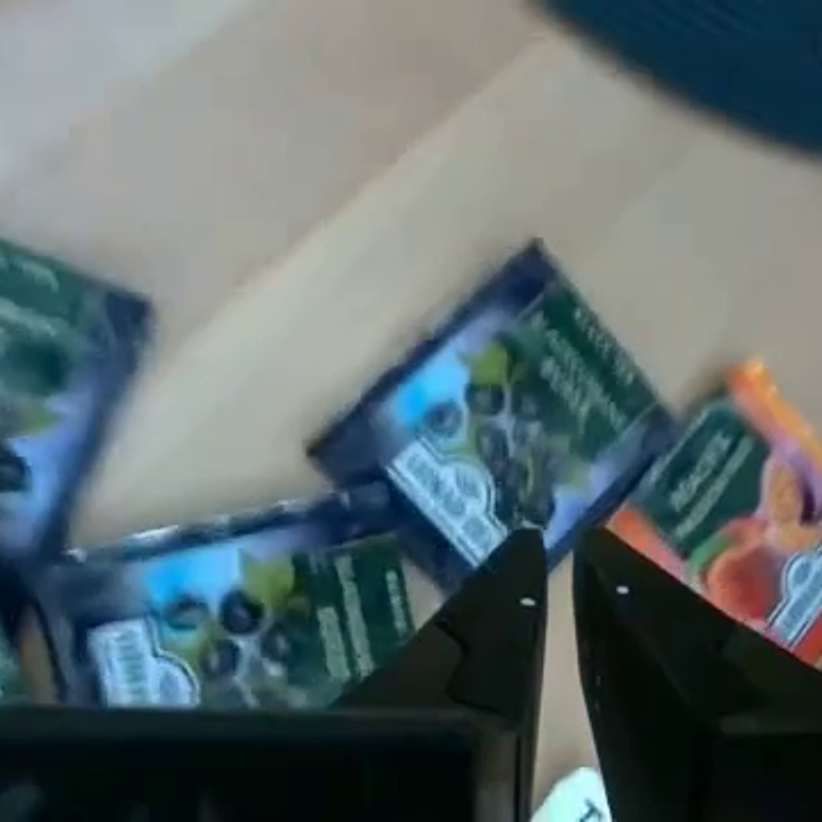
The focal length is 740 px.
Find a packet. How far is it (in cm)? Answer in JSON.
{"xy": [512, 425], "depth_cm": 18.4}
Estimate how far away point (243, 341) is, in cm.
16.8
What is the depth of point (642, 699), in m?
0.071
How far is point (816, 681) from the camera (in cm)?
6.1
